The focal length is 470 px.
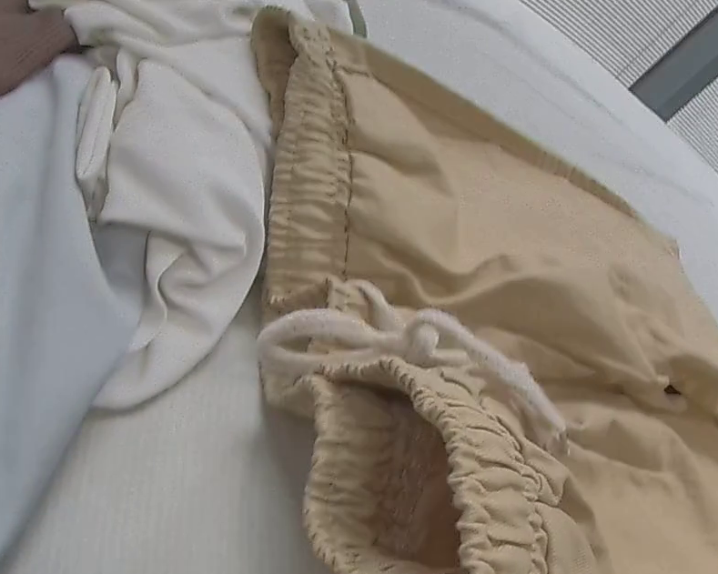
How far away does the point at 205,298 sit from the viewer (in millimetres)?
160

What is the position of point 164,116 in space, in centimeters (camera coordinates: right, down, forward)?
(-6.7, -5.9, 16.3)

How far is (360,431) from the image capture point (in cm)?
10.8

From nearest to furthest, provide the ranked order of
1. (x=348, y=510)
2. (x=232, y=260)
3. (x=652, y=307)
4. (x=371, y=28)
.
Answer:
1. (x=348, y=510)
2. (x=232, y=260)
3. (x=652, y=307)
4. (x=371, y=28)

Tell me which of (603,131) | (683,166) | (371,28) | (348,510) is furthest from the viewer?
(683,166)

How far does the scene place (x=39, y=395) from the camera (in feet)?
0.38

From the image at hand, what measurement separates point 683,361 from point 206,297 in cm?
24.7

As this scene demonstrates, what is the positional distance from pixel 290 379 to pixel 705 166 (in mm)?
1563

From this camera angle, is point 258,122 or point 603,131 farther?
point 603,131

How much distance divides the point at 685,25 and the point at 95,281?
157.7 cm

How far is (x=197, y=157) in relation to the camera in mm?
162

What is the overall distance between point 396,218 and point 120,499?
134 millimetres

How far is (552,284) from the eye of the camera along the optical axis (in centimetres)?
19.8

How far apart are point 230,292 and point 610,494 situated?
18.2 cm

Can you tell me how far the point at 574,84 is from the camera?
2.239 feet

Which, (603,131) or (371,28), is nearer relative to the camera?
(371,28)

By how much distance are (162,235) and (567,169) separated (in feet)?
1.08

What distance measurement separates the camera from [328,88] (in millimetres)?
198

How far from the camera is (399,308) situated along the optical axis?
18.1 centimetres

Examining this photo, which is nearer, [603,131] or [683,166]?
[603,131]

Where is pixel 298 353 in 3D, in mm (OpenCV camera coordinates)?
(-18, 19, 140)

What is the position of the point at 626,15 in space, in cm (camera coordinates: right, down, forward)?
(66.8, -79.1, 111.6)

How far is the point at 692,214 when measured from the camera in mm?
657
